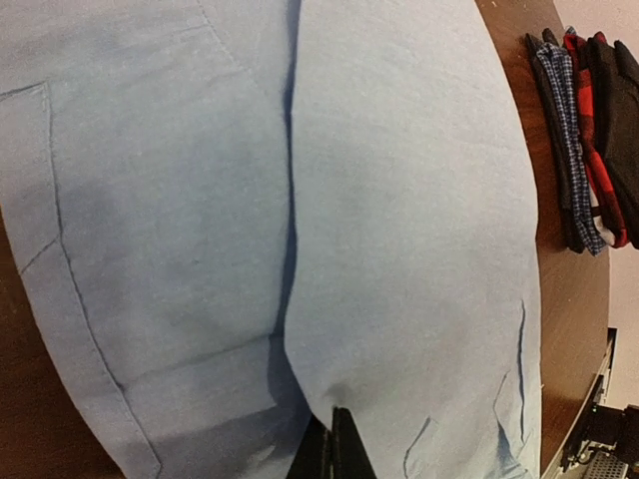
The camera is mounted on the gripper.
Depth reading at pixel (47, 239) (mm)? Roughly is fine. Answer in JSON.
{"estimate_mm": 66}
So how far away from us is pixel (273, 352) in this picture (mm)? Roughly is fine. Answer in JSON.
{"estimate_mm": 100}
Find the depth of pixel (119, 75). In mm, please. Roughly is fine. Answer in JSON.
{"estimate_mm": 73}
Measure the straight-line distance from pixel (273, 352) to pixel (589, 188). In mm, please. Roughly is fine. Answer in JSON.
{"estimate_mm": 310}
